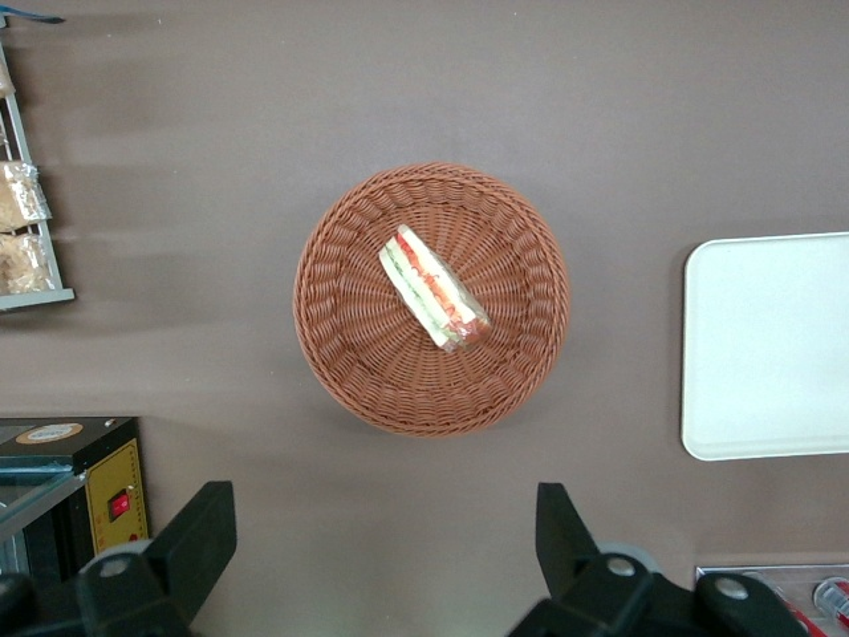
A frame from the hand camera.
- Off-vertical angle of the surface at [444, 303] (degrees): 50 degrees
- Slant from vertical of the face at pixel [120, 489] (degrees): 2 degrees
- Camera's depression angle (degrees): 81 degrees
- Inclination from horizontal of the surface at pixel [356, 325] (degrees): 1 degree
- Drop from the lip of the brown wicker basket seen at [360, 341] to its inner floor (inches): 1.9in
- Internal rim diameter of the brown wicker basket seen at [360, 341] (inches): 10.8in
